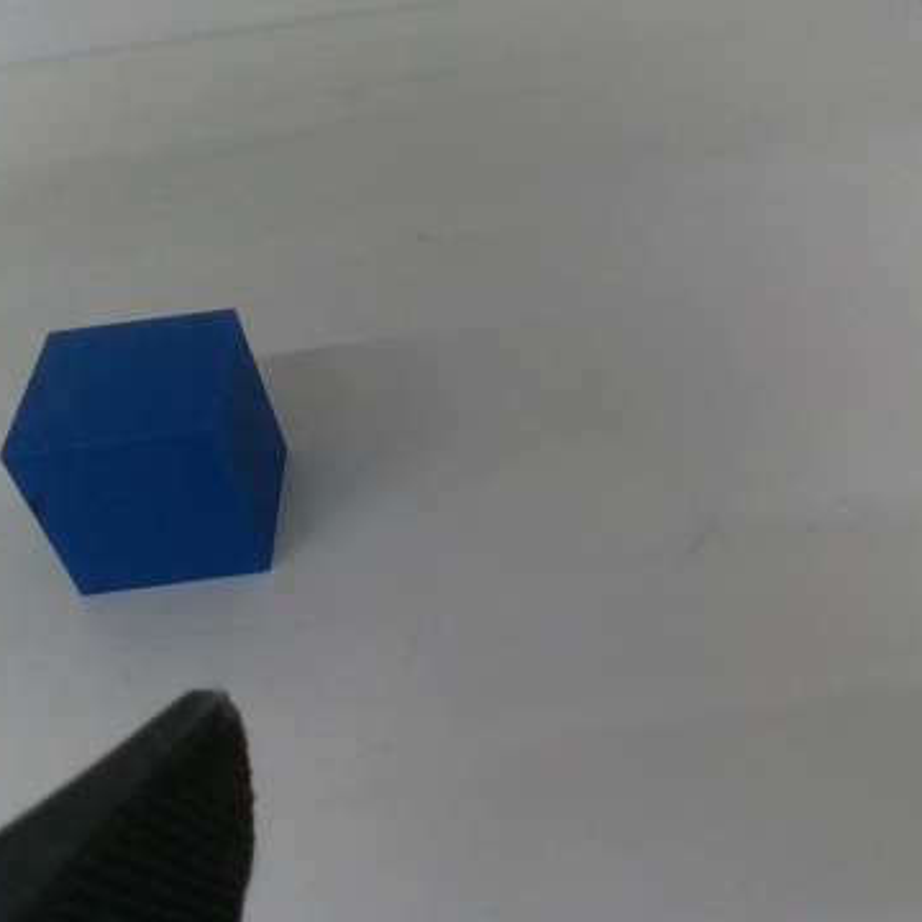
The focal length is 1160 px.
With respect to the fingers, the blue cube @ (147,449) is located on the left.
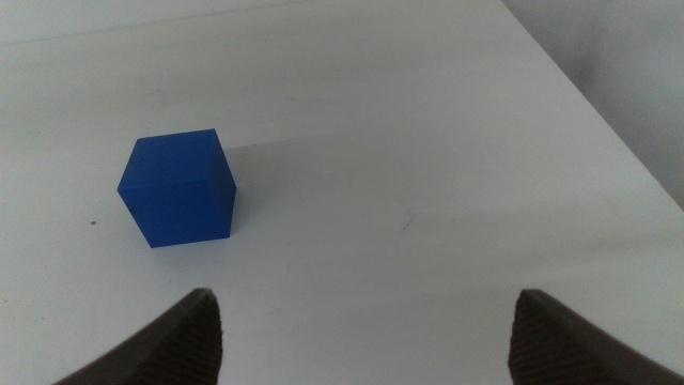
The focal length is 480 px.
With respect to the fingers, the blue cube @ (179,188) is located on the left.
